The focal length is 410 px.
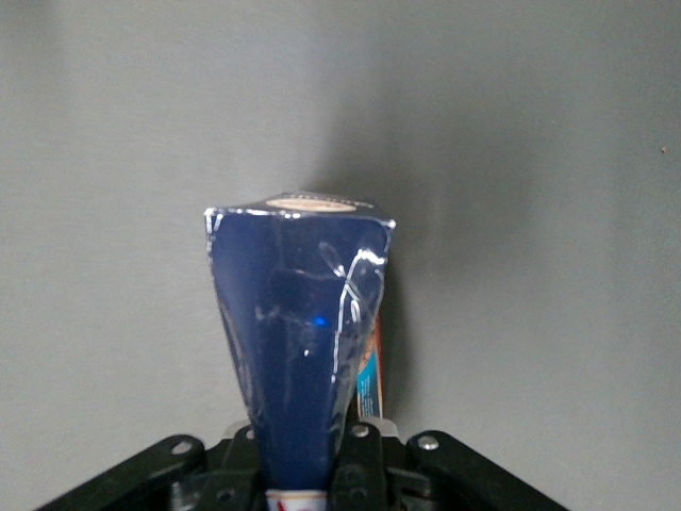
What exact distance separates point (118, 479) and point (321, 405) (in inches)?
2.08

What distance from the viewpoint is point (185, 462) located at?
0.104 m

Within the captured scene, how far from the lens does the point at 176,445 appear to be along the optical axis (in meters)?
0.110

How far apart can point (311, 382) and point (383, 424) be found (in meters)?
0.048

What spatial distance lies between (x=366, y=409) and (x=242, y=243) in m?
0.129

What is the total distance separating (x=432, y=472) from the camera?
0.326 ft

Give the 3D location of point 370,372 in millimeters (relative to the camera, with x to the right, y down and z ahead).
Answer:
(16, 65, 243)

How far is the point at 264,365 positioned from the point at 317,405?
1.5cm

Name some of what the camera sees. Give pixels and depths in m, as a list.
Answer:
- cookie box (303, 330): 0.089 m

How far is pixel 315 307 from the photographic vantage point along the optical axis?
8.9 cm

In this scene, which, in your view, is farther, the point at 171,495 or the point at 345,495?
the point at 171,495

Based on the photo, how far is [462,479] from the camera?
3.67 inches

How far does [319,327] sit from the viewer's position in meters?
0.090

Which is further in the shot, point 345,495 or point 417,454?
point 417,454

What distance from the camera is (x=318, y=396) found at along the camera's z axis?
0.305 feet

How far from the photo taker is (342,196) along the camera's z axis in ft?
0.849

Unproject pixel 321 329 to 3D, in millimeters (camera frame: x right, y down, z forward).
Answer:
(-5, 15, 90)
